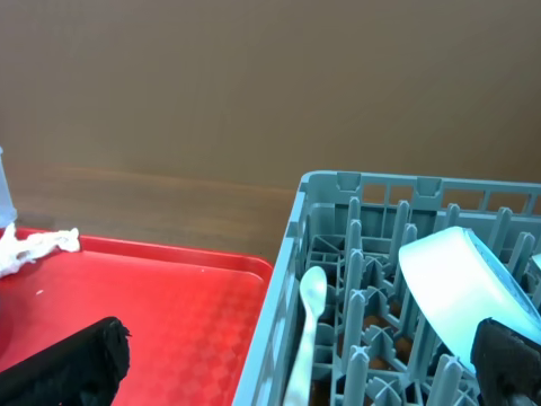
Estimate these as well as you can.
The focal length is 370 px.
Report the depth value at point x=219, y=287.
403 mm
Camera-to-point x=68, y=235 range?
476 mm
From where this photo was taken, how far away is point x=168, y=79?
626 mm
